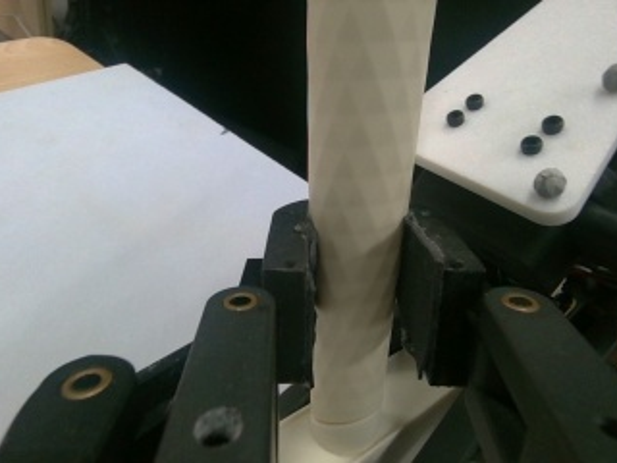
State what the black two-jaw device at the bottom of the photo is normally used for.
Gripping and holding objects
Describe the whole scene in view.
A black two-jaw gripper is holding an upright cream-coloured cylinder with a faint diamond pattern on its surface. To the left is a large plain white surface, with a bit of light wood behind it. To the right is a white board with a rounded corner, carrying small black round pieces and grey knobs, against a dark background.
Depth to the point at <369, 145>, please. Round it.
0.08 metres
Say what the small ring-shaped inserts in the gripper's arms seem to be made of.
Brass or a similar metal
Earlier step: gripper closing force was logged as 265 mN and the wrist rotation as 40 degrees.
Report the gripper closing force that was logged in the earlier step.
265 mN
